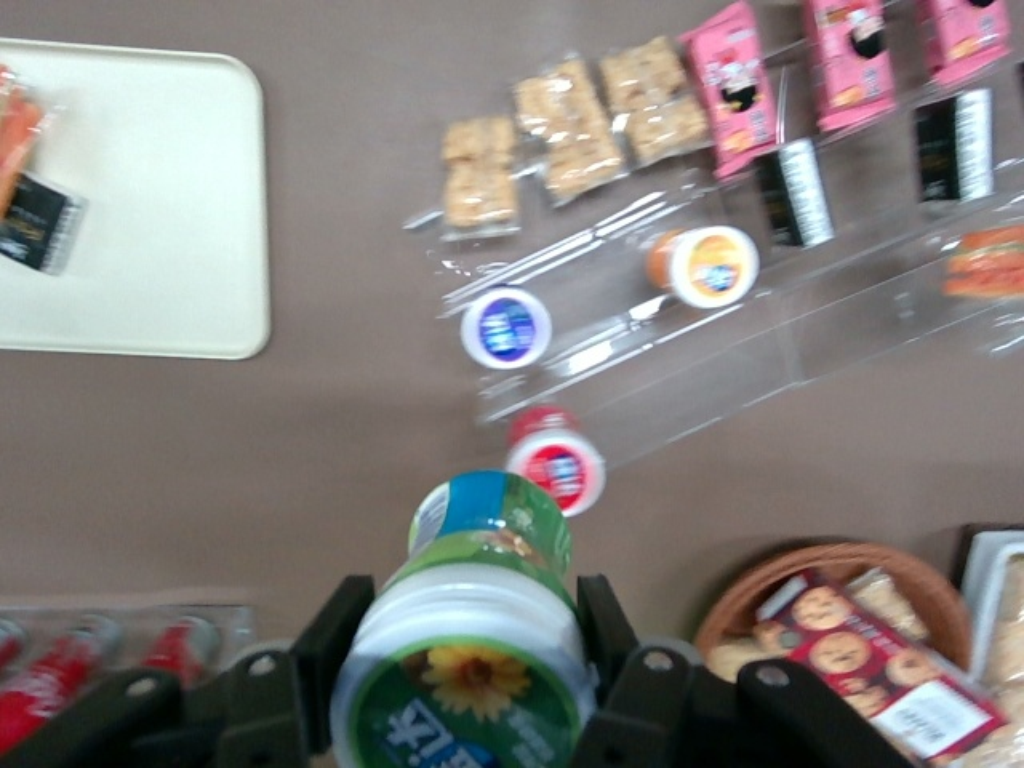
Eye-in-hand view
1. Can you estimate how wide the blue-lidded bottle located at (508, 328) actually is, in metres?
about 0.061 metres
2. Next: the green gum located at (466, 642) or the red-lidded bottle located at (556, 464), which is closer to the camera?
the green gum
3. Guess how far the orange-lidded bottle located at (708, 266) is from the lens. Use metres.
about 0.418 metres
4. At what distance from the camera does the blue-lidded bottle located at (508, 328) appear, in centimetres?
about 42.2 centimetres
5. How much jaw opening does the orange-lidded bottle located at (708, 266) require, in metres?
about 0.064 metres
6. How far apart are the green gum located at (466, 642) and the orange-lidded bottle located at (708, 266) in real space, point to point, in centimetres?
about 35.5 centimetres
